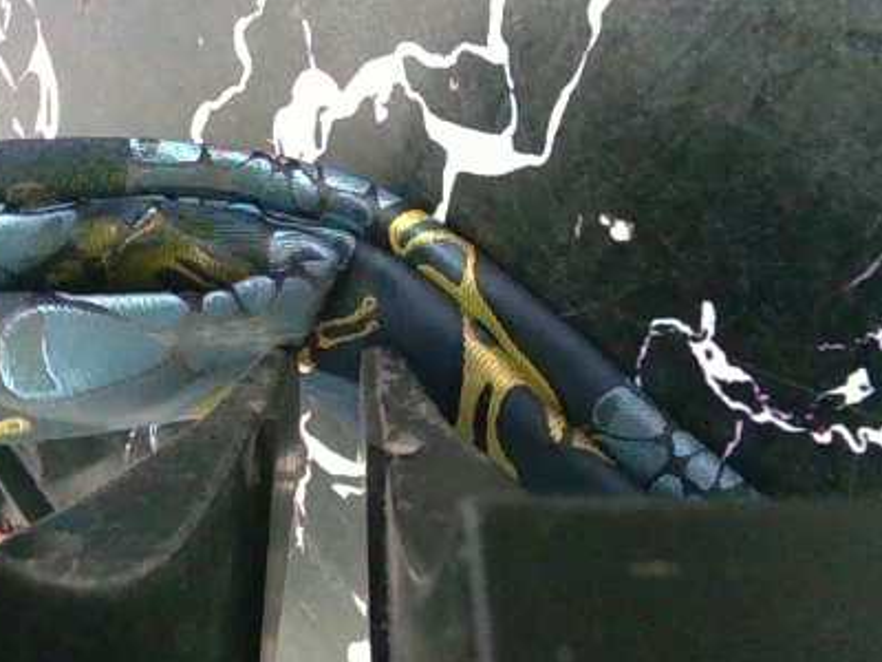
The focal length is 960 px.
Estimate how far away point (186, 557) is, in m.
0.073
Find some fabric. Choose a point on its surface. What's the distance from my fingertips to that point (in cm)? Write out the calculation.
Where the fingertips would meet: at (323, 368), depth ≈ 14.9 cm
Fabric: at (45, 290), depth ≈ 12.2 cm
Ahead = object depth - fingertip depth = 12.2 - 14.9 = -2.7 cm
Right of the fingertips ≈ -3.4 cm
Down from the fingertips ≈ -1.3 cm
Distance = √(ahead² + right² + down²) = √((-2.7)² + (-3.4)² + (-1.3)²) = 4.5 cm
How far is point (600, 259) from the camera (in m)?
0.122
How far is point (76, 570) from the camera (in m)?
0.065
